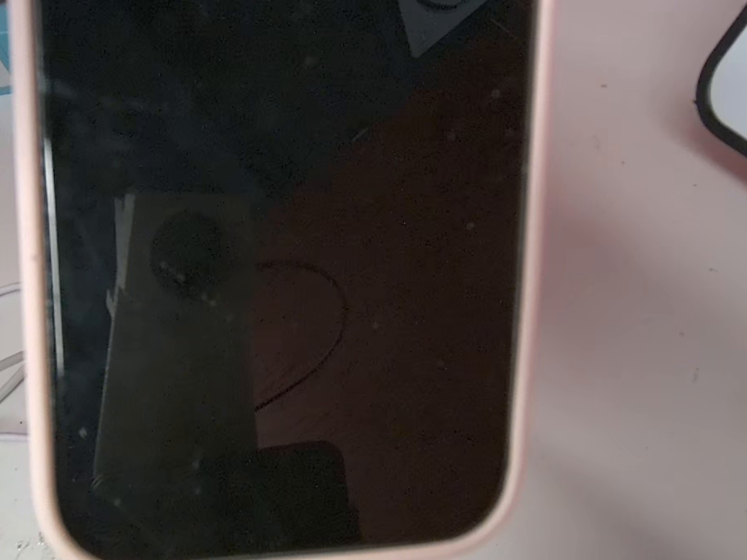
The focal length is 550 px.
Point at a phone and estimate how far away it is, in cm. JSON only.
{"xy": [282, 25], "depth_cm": 7.4}
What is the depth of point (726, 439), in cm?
24.5
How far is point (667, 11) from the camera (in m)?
0.382
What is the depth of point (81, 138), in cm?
7.1
